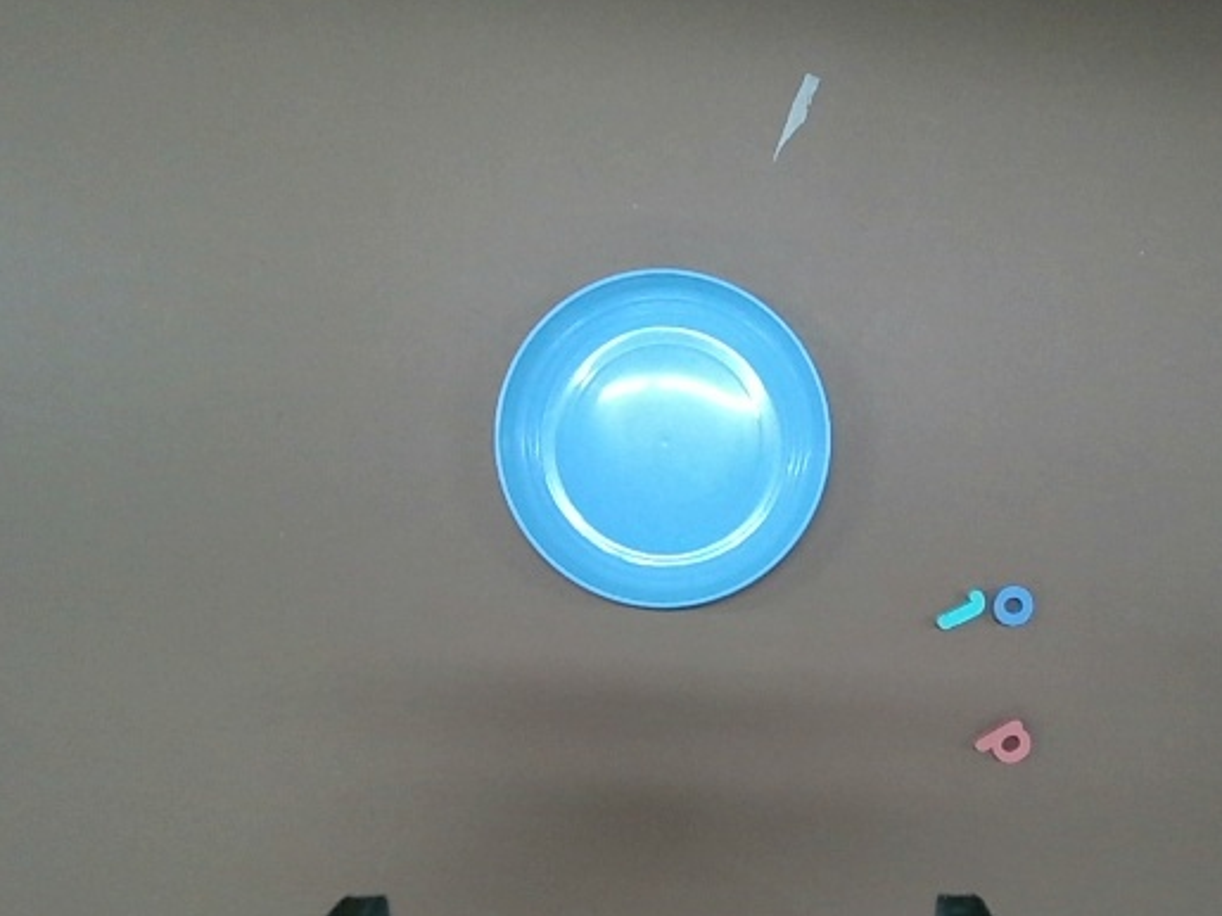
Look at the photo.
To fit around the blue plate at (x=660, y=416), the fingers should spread 19.7 cm.
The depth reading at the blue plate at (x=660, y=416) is 55.6 cm.
